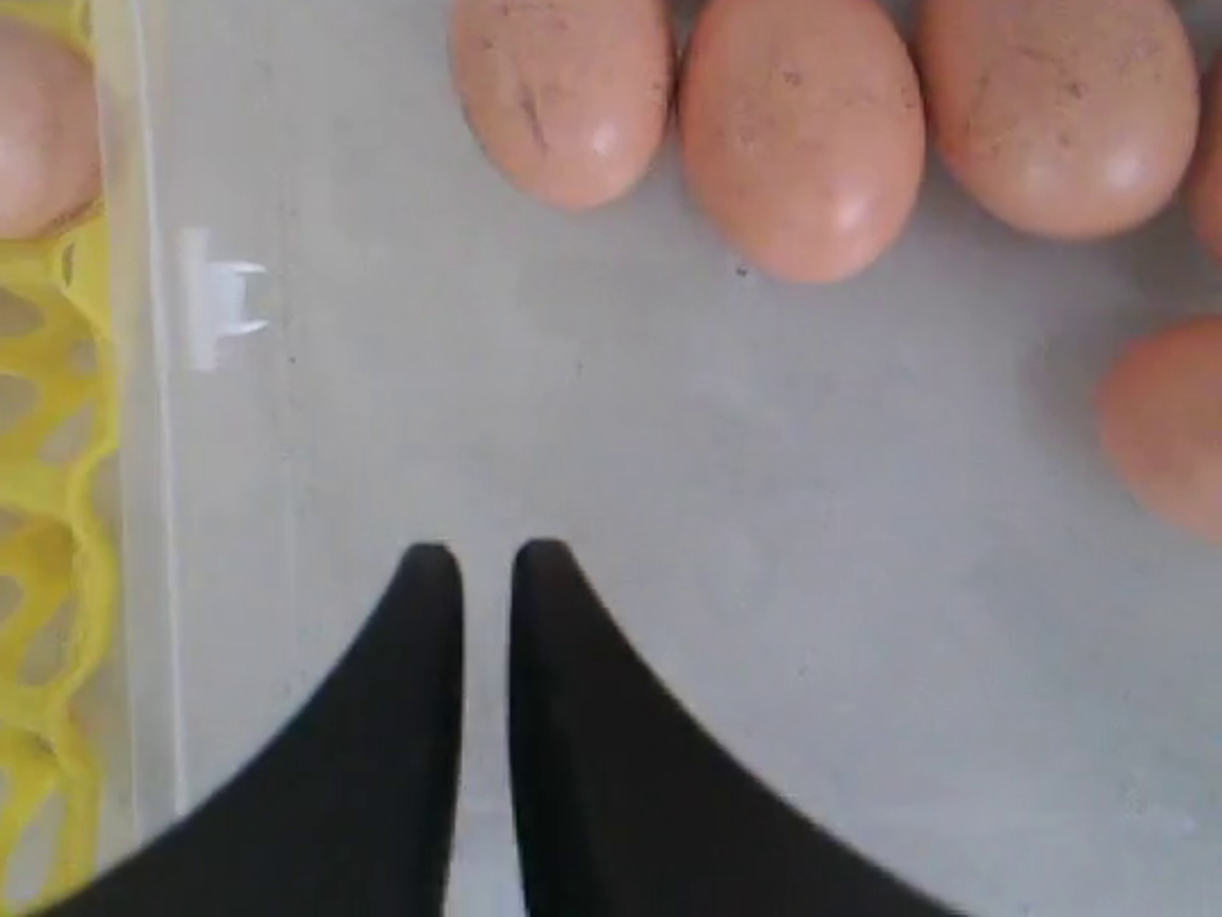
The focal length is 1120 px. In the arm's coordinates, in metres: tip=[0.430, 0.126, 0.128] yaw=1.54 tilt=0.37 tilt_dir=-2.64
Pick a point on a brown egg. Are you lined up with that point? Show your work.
Brown egg: pixel (799, 85)
Where the gripper would land: (590, 448)
Gap right in the image: about 0.038 m
Gap up in the image: about 0.070 m
Image right, in the arm's axes = (cos(yaw), sin(yaw)) = (cos(1.54), sin(1.54)) = (0.031, 1.000)
Image up, in the arm's axes = (-sin(yaw), cos(yaw)) = (-1.000, 0.031)
Move = gap right * image right + gap up * image up = 0.038 * (0.031, 1.000) + 0.070 * (-1.000, 0.031) = (-0.069, 0.040) m
Target = tip + move = (0.430, 0.126) + (-0.069, 0.040) = (0.361, 0.166) m
Length of the move = sqrt((-0.069)^2 + 0.040^2) = 0.080 m
Lined up (within 0.02 m)? 0.080 >= 0.02, so no
